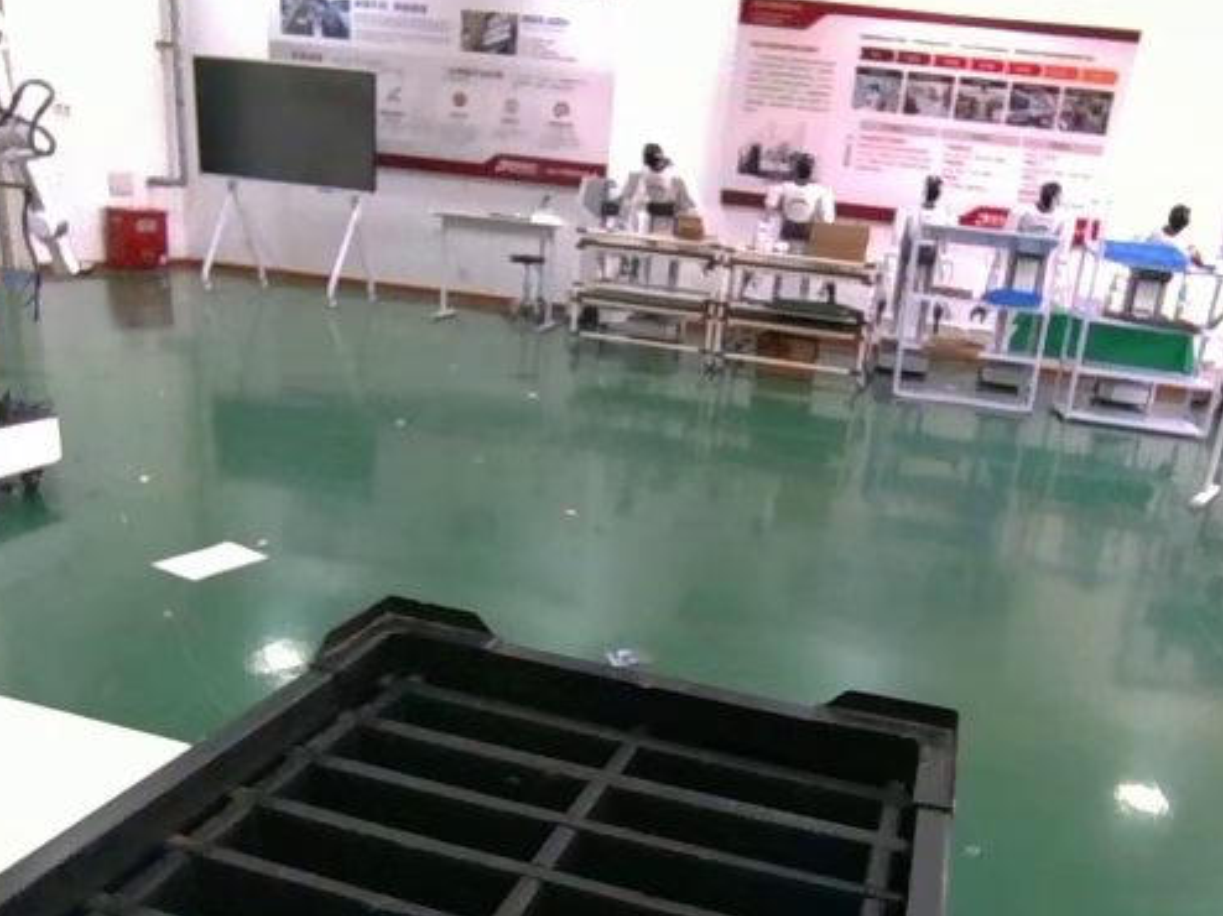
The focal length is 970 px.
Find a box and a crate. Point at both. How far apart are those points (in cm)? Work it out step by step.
Box: at (842, 243), depth ≈ 634.4 cm
Crate: at (672, 882), depth ≈ 43.2 cm
Offset across the image ≈ 229.0 cm
Depth offset = 634.4 − 43.2 = 591.2 cm
Distance = √(offset across the image² + depth offset²) = √(229.0² + 591.2²) = 634.0 cm
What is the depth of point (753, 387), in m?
6.375
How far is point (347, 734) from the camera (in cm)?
50.0
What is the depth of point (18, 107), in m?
2.761
